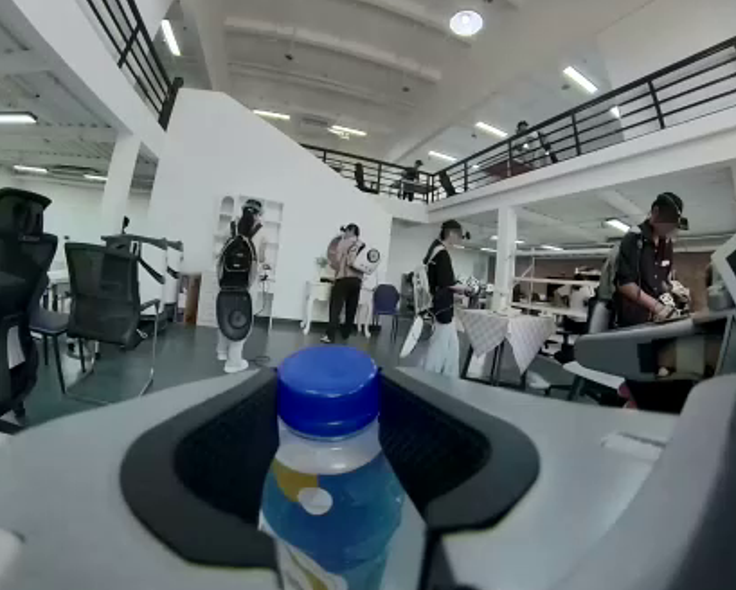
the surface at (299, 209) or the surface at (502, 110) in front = surface at (299, 209)
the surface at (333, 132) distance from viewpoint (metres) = 8.09
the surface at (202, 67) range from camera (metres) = 3.85
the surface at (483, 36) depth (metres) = 4.30
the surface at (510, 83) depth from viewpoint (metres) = 4.39
